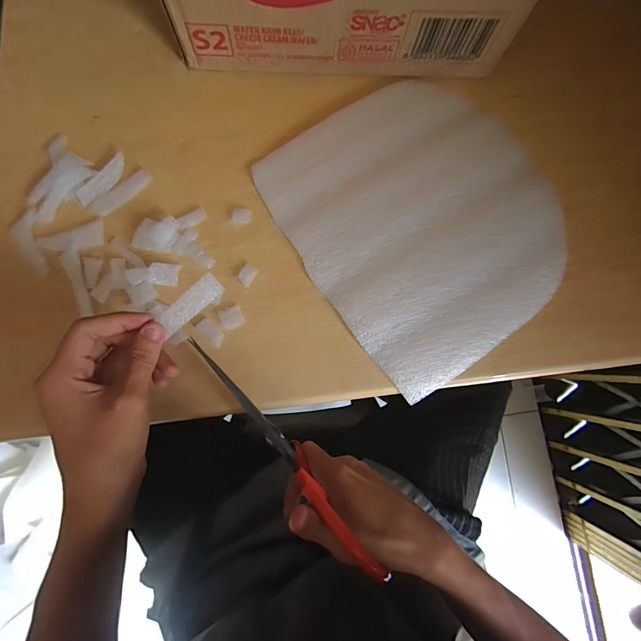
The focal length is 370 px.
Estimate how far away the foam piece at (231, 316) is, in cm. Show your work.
Endpoints: (219, 323), (242, 314)
Actual span ≈ 2.2 cm
Apparent span = √((242 - 219)² + (323 - 314)²) = 25 px
Distance from the camera = focal length · actual span / apparent span = 370 · 2.2 / 25 = 32.6 cm
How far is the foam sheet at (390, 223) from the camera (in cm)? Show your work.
Endpoints: (337, 112), (509, 337)
Actual span ≈ 26.4 cm
Apparent span = √((509 - 337)² + (337 - 112)²) = 283 px
Distance from the camera = focal length · actual span / apparent span = 370 · 26.4 / 283 = 34.5 cm
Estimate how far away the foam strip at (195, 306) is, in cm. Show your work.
Endpoints: (163, 327), (219, 282)
Actual span ≈ 5.3 cm
Apparent span = √((219 - 163)² + (327 - 282)²) = 72 px
Distance from the camera = focal length · actual span / apparent span = 370 · 5.3 / 72 = 27.2 cm
